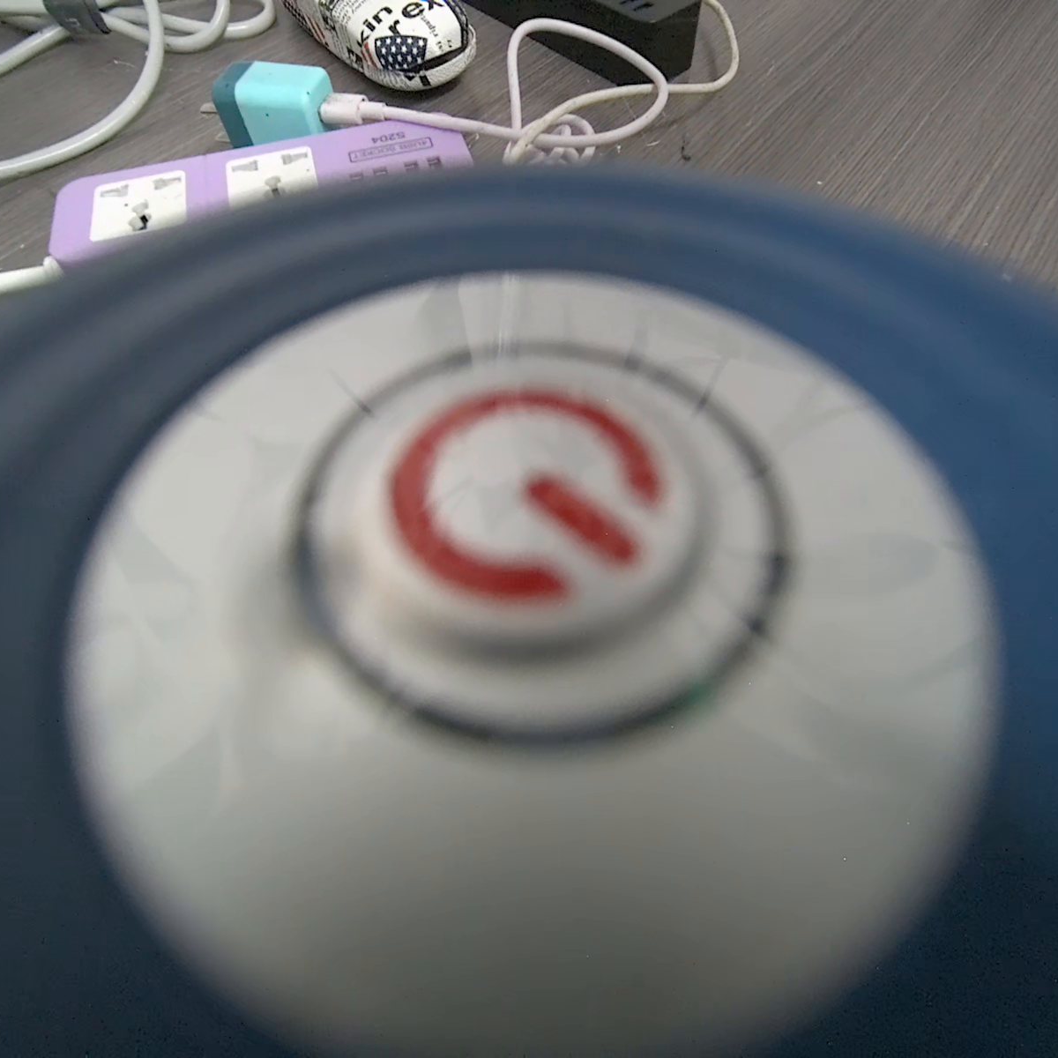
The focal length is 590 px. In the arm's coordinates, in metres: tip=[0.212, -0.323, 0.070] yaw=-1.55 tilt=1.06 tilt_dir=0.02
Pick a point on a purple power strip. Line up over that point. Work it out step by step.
Purple power strip: at (110, 207)
Going straight down, the gripper lands at: (519, 871)
Error right in the picture ~ -0.150 m
Error up in the picture ~ 0.198 m
Picture right, in the arm's axes = (cos(yaw), sin(yaw)) = (cos(-1.55), sin(-1.55)) = (0.021, -1.000)
Picture up, in the arm's axes = (-sin(yaw), cos(yaw)) = (1.000, 0.021)
Move = error right * picture right + error up * picture up = -0.150 * (0.021, -1.000) + 0.198 * (1.000, 0.021) = (0.195, 0.154) m
Goal = tip + move = (0.212, -0.323) + (0.195, 0.154) = (0.407, -0.169) m
Length of the move = sqrt(0.195**2 + 0.154**2) = 0.248 m
Lined up before moving (within 0.02 m)? 0.248 >= 0.02, so no
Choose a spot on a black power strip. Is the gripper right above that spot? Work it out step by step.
Black power strip: at (663, 38)
Going straight down, the gripper lands at: (519, 871)
Error right in the picture ~ 0.077 m
Error up in the picture ~ 0.347 m
Picture right, in the arm's axes = (cos(yaw), sin(yaw)) = (cos(-1.55), sin(-1.55)) = (0.021, -1.000)
Picture up, in the arm's axes = (-sin(yaw), cos(yaw)) = (1.000, 0.021)
Move = error right * picture right + error up * picture up = 0.077 * (0.021, -1.000) + 0.347 * (1.000, 0.021) = (0.349, -0.070) m
Goal = tip + move = (0.212, -0.323) + (0.349, -0.070) = (0.561, -0.393) m
Length of the move = sqrt(0.349**2 + (-0.070)**2) = 0.356 m
Lined up (within 0.02 m)? 0.356 >= 0.02, so no
